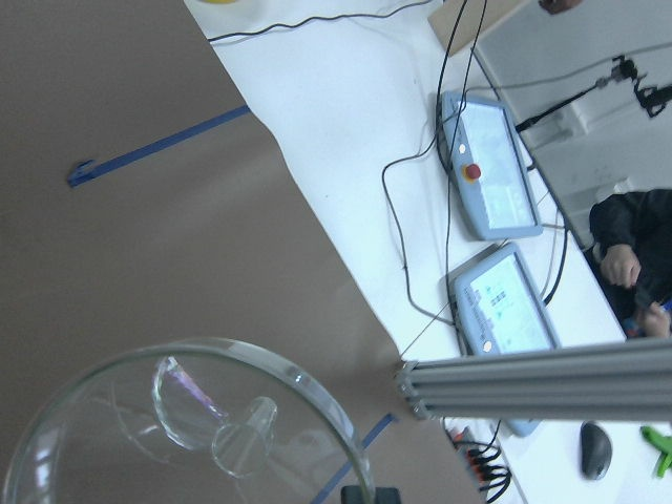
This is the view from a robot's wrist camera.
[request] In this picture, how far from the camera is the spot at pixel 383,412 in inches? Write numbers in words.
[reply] Twenty-two inches
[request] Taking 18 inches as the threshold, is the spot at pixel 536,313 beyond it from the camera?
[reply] Yes
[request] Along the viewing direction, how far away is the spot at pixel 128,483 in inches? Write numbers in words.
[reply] Eight inches
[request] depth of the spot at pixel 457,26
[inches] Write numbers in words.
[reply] Thirty-eight inches
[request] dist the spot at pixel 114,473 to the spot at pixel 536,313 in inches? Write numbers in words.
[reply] Thirty-four inches
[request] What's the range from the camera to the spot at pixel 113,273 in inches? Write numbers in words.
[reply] Seventeen inches
